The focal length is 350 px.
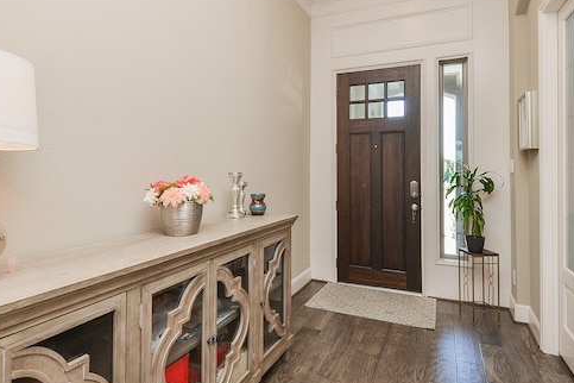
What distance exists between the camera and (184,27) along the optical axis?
6.64 feet

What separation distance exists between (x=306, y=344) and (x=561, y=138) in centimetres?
215

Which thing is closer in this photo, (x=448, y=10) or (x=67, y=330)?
(x=67, y=330)

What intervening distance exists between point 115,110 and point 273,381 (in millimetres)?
1730

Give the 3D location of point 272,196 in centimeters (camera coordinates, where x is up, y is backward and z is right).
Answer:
(-4, -313, -13)

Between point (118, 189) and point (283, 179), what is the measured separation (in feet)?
6.13

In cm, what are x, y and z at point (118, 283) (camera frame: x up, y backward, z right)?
(-29, -111, -53)

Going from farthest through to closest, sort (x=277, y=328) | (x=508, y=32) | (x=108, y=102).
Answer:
(x=508, y=32), (x=277, y=328), (x=108, y=102)

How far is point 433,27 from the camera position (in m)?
3.44

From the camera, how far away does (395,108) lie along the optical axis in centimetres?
363

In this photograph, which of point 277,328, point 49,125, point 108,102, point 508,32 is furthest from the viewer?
point 508,32

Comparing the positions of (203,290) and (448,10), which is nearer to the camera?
(203,290)

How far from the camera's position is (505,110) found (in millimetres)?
3250

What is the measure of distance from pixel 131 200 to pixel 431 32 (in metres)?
3.19

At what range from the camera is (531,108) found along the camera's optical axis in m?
2.50

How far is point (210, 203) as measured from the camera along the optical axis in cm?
227

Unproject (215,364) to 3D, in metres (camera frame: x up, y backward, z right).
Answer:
(-0.77, -1.59, -0.32)

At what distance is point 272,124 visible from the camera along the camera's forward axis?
310 cm

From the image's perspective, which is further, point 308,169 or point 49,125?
point 308,169

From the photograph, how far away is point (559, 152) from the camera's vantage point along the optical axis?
232 cm

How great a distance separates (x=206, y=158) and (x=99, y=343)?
1.34 meters

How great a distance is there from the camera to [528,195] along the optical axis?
9.40 feet

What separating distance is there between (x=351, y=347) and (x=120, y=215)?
1809mm
